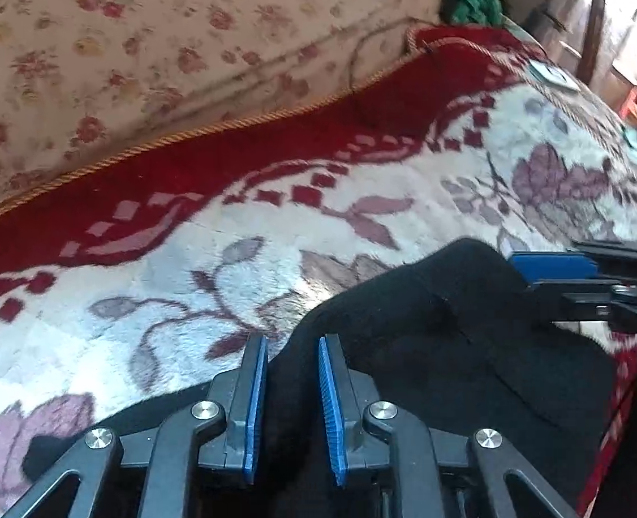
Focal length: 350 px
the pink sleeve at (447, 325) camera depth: Can't see any pink sleeve.
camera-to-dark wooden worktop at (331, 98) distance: Can't see any dark wooden worktop.
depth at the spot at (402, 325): 15 centimeters.
